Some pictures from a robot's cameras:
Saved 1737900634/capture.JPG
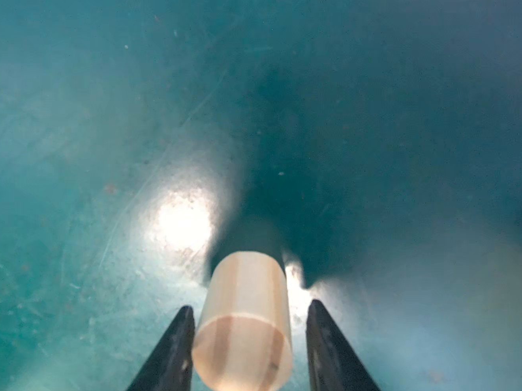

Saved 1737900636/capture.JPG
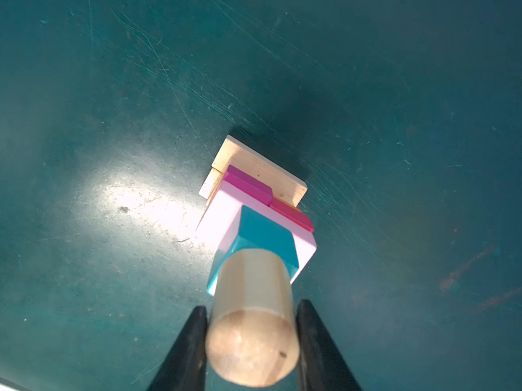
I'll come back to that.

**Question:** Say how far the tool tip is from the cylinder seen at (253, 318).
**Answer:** About 1.8 cm

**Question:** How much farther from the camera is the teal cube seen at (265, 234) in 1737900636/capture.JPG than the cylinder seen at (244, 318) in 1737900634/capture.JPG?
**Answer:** 4.7 cm

